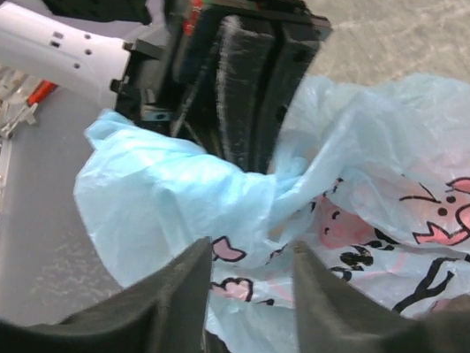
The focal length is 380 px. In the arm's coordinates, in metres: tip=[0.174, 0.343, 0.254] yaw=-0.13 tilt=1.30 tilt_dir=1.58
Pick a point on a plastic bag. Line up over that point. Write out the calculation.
Plastic bag: at (397, 187)
Where the gripper would land: (383, 310)
Gap right in the picture ≈ 0.044 m
Gap up in the picture ≈ 0.057 m
Picture right, in the arm's axes = (cos(yaw), sin(yaw)) = (cos(-0.13), sin(-0.13)) = (0.992, -0.130)
Picture up, in the arm's axes = (-sin(yaw), cos(yaw)) = (0.130, 0.992)
Move = gap right · picture right + gap up · picture up = 0.044 · (0.992, -0.130) + 0.057 · (0.130, 0.992) = (0.051, 0.051) m
Goal = tip + move = (0.174, 0.343) + (0.051, 0.051) = (0.225, 0.394) m
Distance to move = √(0.051² + 0.051²) = 0.072 m
Lined up before the move (within 0.02 m)? 0.072 ≥ 0.02, so no
